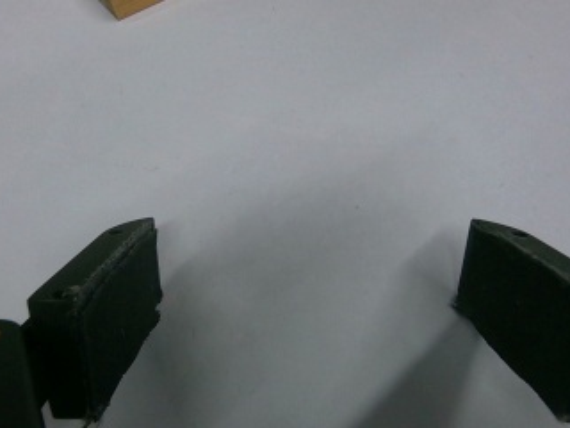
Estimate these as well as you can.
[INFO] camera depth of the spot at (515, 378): 0.086 m
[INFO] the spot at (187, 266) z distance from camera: 0.096 m
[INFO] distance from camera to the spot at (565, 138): 0.131 m
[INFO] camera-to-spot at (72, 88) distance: 0.132 m
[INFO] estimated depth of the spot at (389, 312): 0.092 m
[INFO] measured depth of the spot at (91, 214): 0.102 m
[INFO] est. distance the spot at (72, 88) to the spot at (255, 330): 0.106 m
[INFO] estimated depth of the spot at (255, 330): 0.090 m
